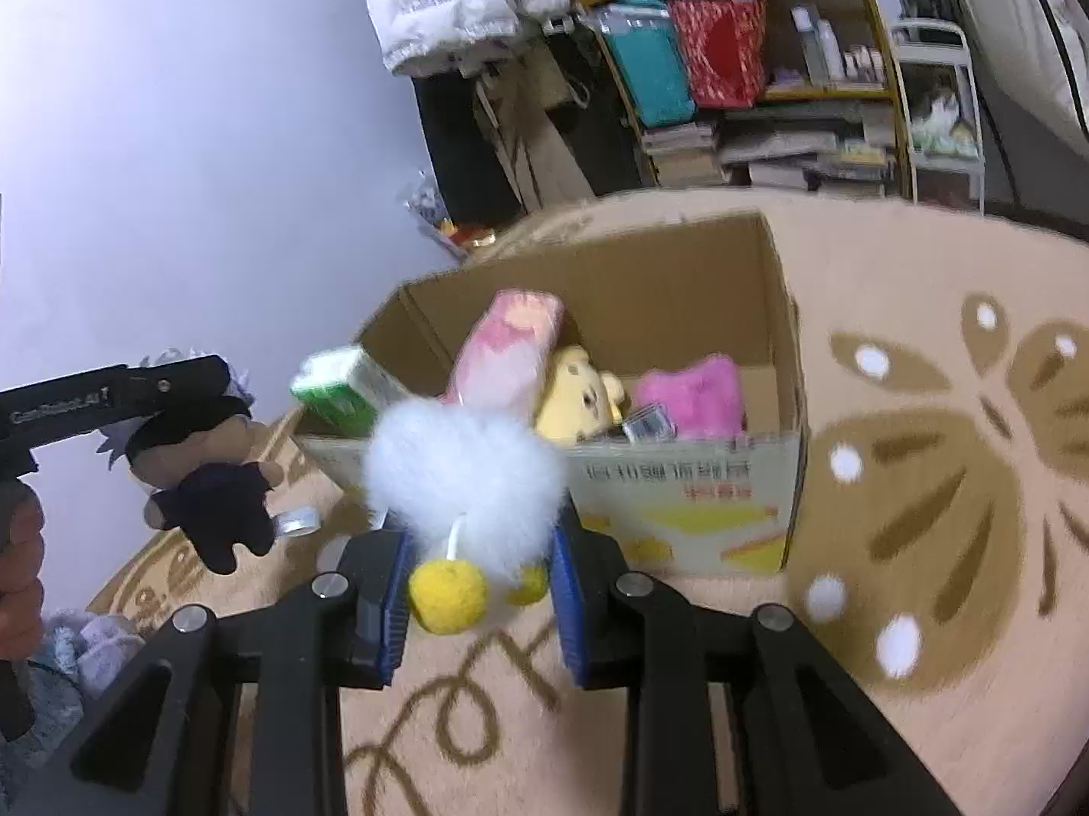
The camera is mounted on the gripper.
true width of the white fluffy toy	36 mm
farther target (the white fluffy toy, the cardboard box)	the cardboard box
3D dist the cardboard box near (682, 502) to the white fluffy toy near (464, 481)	100 mm
